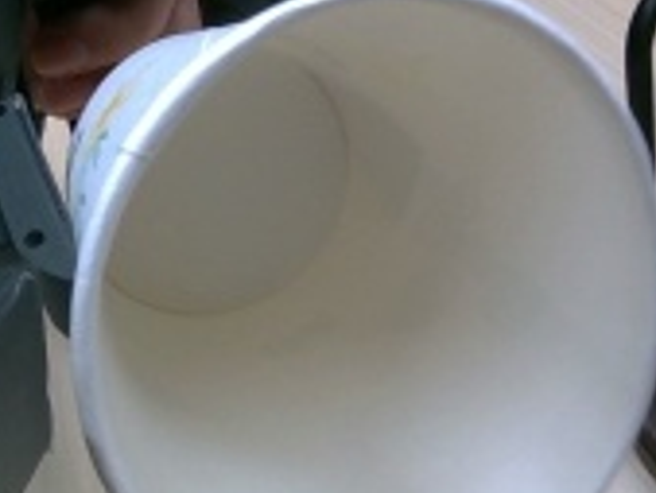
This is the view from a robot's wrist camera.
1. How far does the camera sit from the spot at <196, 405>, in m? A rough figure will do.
0.13 m
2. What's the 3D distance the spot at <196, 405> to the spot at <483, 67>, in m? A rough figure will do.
0.07 m
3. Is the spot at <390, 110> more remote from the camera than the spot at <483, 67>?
Yes
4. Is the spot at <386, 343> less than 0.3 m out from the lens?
Yes
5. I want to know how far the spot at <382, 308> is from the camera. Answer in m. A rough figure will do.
0.15 m
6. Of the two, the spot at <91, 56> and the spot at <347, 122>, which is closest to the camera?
The spot at <347, 122>
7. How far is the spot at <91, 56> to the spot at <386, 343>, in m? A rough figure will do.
0.11 m
